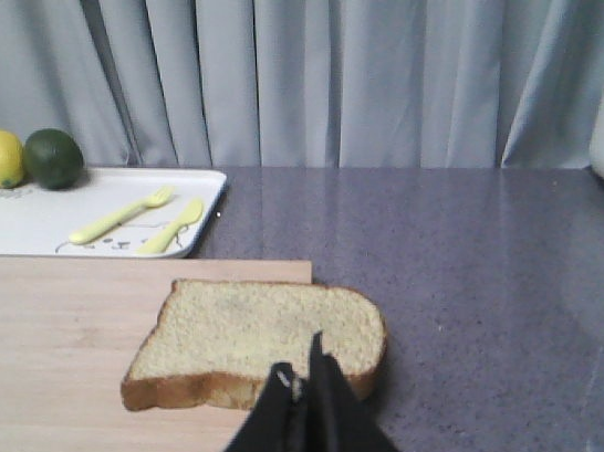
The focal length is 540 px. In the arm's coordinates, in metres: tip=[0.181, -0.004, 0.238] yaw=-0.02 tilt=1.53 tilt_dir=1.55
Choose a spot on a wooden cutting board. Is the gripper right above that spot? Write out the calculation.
Wooden cutting board: at (44, 332)
Spot straight below the gripper: below the picture
Offset right in the picture ≈ -0.172 m
Offset up in the picture ≈ 0.214 m
Picture right, in the arm's axes = (cos(yaw), sin(yaw)) = (cos(-0.02), sin(-0.02)) = (1.000, -0.020)
Picture up, in the arm's axes = (-sin(yaw), cos(yaw)) = (0.020, 1.000)
Move = offset right × picture right + offset up × picture up = -0.172 × (1.000, -0.020) + 0.214 × (0.020, 1.000) = (-0.168, 0.217) m
New position = tip + move = (0.181, -0.004) + (-0.168, 0.217) = (0.013, 0.213) m
Distance to move = √((-0.168)² + 0.217²) = 0.274 m
Lined up (within 0.02 m)? 0.274 ≥ 0.02, so no
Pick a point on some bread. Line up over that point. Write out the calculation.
Bread: at (214, 345)
Spot straight below the gripper: below the picture
Offset right in the picture ≈ -0.054 m
Offset up in the picture ≈ 0.172 m
Picture right, in the arm's axes = (cos(yaw), sin(yaw)) = (cos(-0.02), sin(-0.02)) = (1.000, -0.020)
Picture up, in the arm's axes = (-sin(yaw), cos(yaw)) = (0.020, 1.000)
Move = offset right × picture right + offset up × picture up = -0.054 × (1.000, -0.020) + 0.172 × (0.020, 1.000) = (-0.051, 0.173) m
New position = tip + move = (0.181, -0.004) + (-0.051, 0.173) = (0.130, 0.169) m
Distance to move = √((-0.051)² + 0.173²) = 0.180 m
Lined up before the move (within 0.02 m)? 0.180 ≥ 0.02, so no
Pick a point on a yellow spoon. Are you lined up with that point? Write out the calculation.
Yellow spoon: at (155, 245)
Spot straight below the gripper: below the picture
Offset right in the picture ≈ -0.139 m
Offset up in the picture ≈ 0.372 m
Picture right, in the arm's axes = (cos(yaw), sin(yaw)) = (cos(-0.02), sin(-0.02)) = (1.000, -0.020)
Picture up, in the arm's axes = (-sin(yaw), cos(yaw)) = (0.020, 1.000)
Move = offset right × picture right + offset up × picture up = -0.139 × (1.000, -0.020) + 0.372 × (0.020, 1.000) = (-0.132, 0.375) m
New position = tip + move = (0.181, -0.004) + (-0.132, 0.375) = (0.049, 0.371) m
Distance to move = √((-0.132)² + 0.375²) = 0.398 m
Lined up (within 0.02 m)? 0.398 ≥ 0.02, so no
